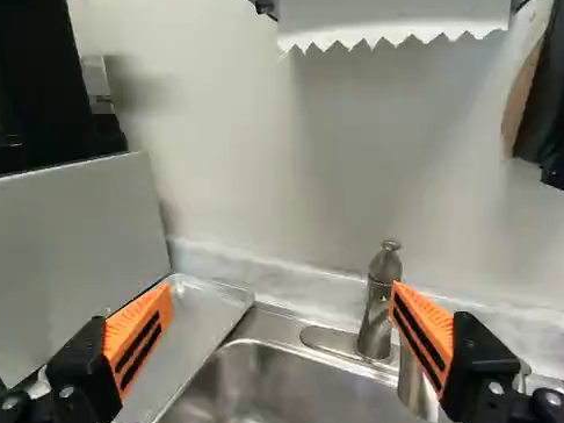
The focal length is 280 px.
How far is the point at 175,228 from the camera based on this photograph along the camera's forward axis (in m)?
0.685

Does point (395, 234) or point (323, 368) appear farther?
point (395, 234)

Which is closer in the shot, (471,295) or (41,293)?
(41,293)

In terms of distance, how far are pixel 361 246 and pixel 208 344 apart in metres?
0.335

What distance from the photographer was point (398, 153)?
453 mm

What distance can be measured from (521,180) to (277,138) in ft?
1.264

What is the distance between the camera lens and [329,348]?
47.2 cm

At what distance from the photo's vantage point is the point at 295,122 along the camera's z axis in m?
0.496

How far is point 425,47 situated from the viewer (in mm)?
397

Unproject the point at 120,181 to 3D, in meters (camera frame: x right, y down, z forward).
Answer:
(-0.298, -0.054, 0.504)

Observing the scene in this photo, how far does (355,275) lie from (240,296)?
248 mm

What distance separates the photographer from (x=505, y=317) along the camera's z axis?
445 mm

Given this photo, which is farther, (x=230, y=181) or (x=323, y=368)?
(x=230, y=181)

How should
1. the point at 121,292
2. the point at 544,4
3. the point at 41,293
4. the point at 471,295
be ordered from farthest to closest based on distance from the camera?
the point at 121,292 > the point at 471,295 > the point at 41,293 > the point at 544,4

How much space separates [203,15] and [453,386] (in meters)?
0.598

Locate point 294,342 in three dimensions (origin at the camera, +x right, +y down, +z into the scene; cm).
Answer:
(2.1, 23.8, 48.9)

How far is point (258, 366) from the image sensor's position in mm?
496

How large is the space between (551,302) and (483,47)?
41.0 centimetres

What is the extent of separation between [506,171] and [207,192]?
538mm

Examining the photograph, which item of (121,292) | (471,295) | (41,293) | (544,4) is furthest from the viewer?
(121,292)

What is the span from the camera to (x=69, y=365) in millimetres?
99

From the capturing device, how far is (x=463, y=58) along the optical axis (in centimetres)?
38.5

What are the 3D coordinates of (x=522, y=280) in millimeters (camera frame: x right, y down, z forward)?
(393, 113, 443)
